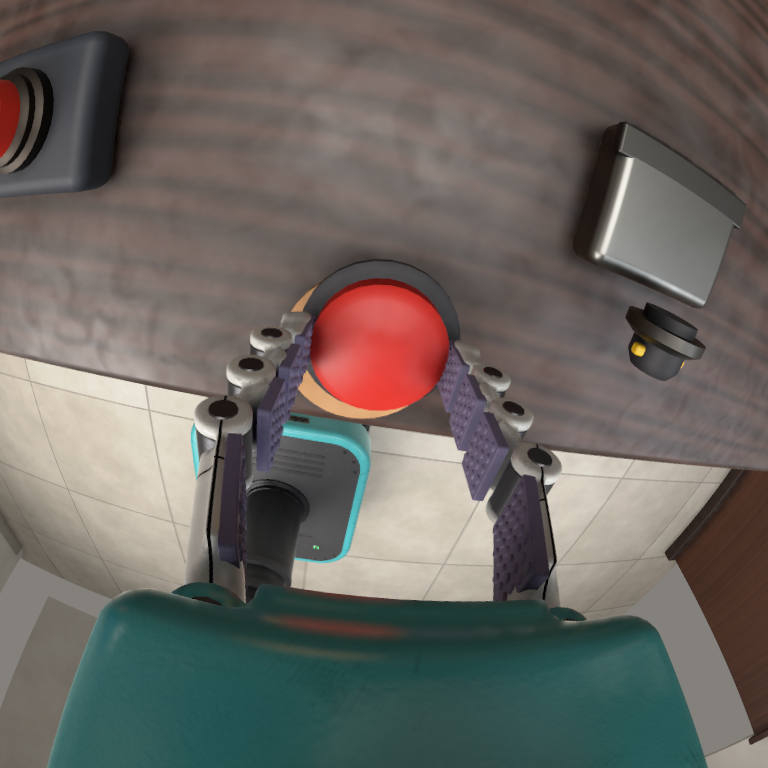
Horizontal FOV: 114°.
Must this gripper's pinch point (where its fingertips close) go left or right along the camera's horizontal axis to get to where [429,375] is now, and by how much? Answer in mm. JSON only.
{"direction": "right", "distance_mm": 21}

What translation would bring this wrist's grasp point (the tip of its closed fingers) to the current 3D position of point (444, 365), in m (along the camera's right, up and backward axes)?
(0.027, 0.002, -0.012)

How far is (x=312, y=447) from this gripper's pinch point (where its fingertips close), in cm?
79.4

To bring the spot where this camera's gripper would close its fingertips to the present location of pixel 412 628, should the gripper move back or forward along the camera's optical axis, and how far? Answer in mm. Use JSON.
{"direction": "back", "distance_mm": 107}

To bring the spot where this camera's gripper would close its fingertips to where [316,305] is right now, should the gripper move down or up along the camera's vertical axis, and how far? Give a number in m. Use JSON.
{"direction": "up", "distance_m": 0.027}

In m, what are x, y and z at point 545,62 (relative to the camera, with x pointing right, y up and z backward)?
(0.082, 0.164, -0.137)

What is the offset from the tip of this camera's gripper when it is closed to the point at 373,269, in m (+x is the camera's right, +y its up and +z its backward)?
(-0.002, 0.041, -0.002)

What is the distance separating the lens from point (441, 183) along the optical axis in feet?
0.57

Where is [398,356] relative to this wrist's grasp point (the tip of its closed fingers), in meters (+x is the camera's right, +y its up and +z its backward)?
(0.008, 0.006, -0.006)

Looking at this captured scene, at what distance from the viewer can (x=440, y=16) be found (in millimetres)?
127

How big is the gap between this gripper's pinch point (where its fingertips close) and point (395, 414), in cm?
9.7

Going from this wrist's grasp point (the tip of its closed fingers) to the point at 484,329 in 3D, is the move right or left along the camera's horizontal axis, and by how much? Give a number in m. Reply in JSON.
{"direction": "right", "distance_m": 0.059}

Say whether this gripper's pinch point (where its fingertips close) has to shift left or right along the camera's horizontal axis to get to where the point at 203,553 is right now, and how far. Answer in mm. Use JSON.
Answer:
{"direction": "left", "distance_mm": 31}

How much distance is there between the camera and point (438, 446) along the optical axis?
1.22m

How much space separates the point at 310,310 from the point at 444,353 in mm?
59

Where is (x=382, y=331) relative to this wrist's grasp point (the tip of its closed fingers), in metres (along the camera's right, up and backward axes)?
(0.001, 0.015, -0.001)

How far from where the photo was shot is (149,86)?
0.14 meters

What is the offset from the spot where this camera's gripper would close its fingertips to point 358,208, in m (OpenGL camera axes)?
(-0.011, 0.082, -0.030)

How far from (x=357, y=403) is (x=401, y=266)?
6.1cm

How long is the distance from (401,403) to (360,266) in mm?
61
